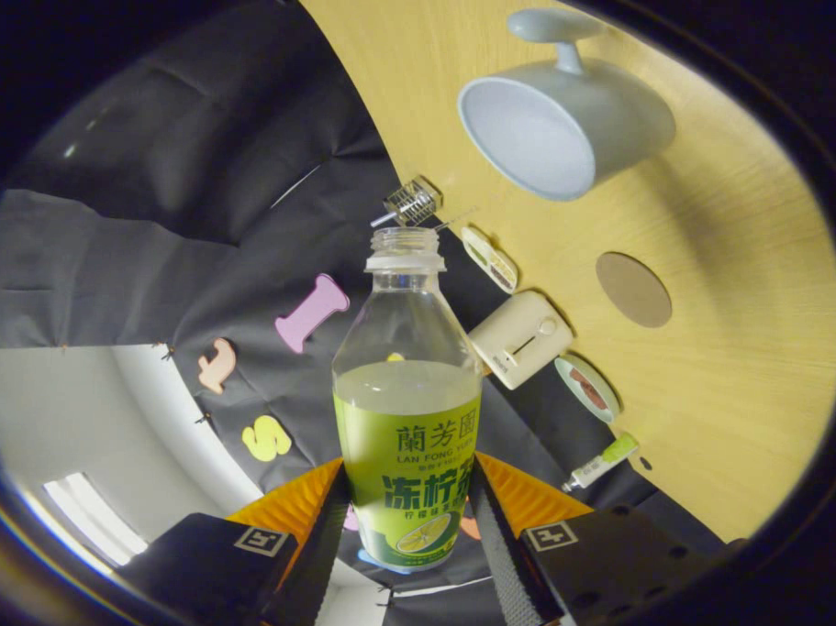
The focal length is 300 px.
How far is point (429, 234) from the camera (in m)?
0.106
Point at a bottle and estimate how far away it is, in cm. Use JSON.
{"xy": [408, 369], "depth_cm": 9.6}
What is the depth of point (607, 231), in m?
0.230
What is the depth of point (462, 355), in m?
0.104
